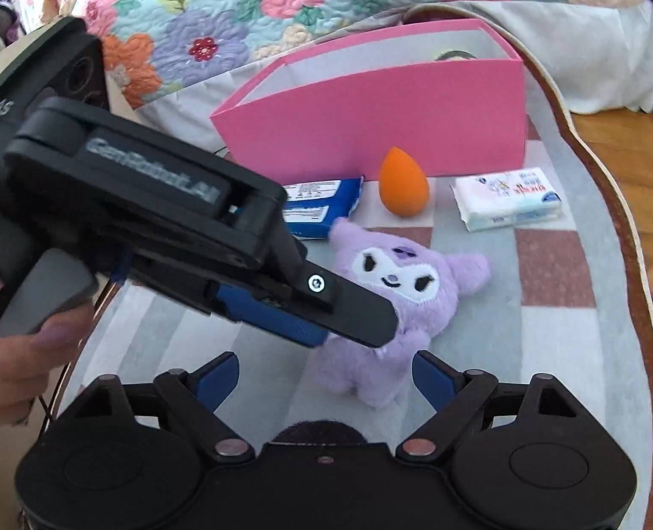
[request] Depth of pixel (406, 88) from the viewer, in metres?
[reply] Roughly 0.205 metres from the viewpoint.
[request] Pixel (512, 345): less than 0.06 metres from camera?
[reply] Nope.
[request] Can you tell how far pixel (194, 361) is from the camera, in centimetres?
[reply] Around 22.4 centimetres.
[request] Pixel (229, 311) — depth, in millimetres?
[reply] It's about 131 millimetres away.
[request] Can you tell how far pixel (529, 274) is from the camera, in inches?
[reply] About 7.0 inches.
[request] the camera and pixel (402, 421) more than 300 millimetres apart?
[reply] Nope.
